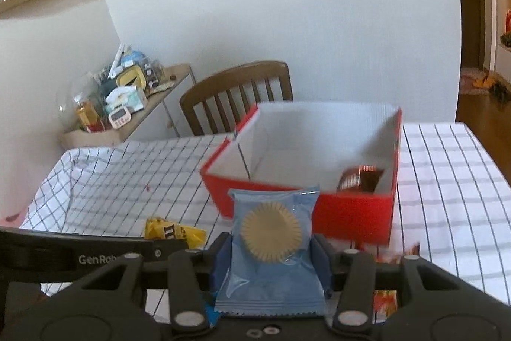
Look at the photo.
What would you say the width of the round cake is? Somewhere near 28 millimeters.
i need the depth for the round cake The depth is 128 millimeters.
